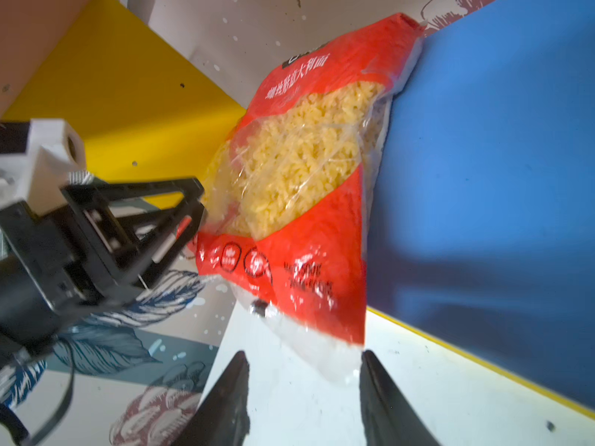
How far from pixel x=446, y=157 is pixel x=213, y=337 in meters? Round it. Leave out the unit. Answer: 0.58
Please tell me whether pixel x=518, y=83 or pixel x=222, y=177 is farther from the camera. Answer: pixel x=222, y=177
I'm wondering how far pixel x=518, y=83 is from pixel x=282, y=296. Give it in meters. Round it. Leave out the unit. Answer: 0.16
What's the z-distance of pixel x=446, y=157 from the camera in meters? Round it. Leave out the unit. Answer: 0.14
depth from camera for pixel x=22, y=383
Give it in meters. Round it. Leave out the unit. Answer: 0.39
